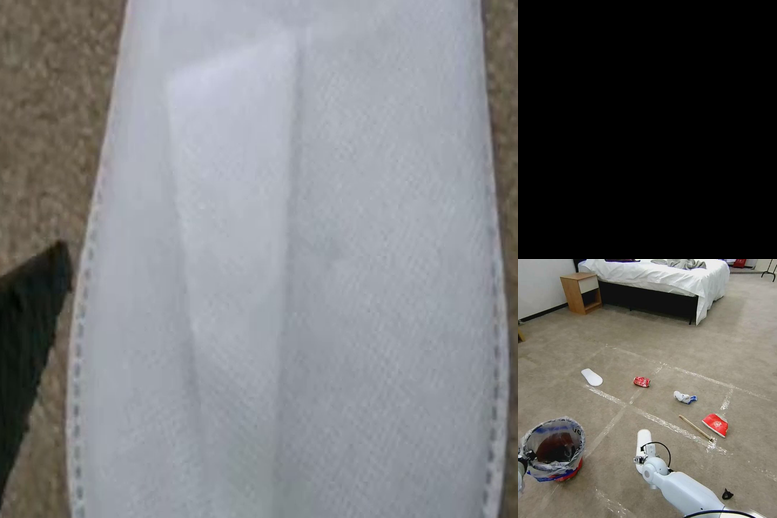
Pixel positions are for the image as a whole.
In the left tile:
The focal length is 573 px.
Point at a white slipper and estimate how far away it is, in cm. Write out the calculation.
Location: (305, 255)
Opposite edges: (86, 239), (499, 239)
Span in pixels = 499 − 86 = 413 px
Physical span ≈ 10.8 cm
Distance = focal length × physical span / span in pixels = 573 × 10.8 / 413 = 15.0 cm
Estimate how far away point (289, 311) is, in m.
0.144
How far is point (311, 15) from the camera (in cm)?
15.1
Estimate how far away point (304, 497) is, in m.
0.139
